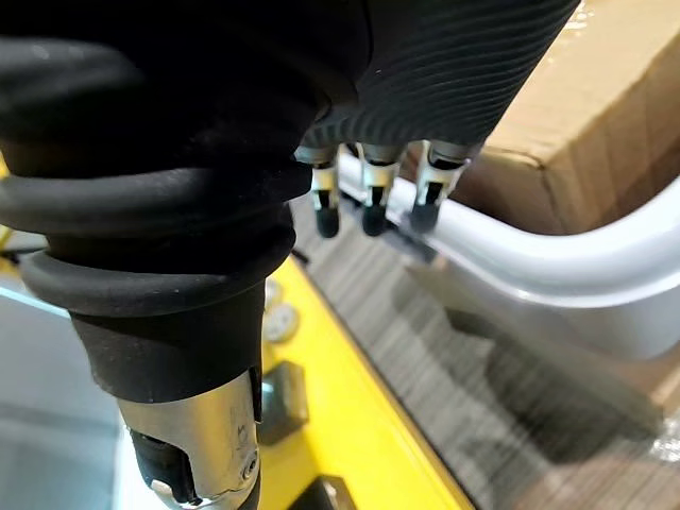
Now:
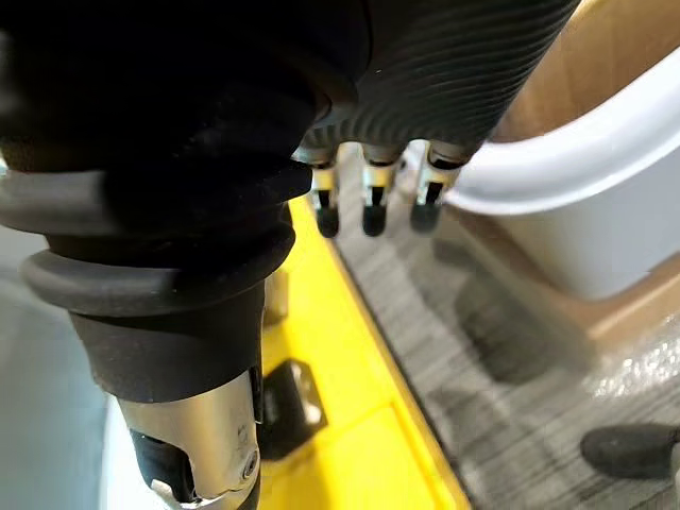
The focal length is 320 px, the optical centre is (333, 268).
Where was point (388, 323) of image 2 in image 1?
[417, 406]
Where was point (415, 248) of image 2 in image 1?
[430, 319]
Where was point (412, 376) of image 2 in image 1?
[458, 469]
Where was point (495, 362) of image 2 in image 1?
[547, 439]
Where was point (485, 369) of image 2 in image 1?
[537, 449]
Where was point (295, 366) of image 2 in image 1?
[328, 485]
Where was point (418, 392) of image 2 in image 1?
[468, 489]
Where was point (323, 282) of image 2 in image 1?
[342, 371]
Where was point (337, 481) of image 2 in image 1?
out of view
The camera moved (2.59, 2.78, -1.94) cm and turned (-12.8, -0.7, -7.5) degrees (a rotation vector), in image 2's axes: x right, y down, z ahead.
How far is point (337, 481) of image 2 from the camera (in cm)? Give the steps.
Same point in image 1: out of view, so can't triangulate
Depth by eye ≈ 43.7 cm
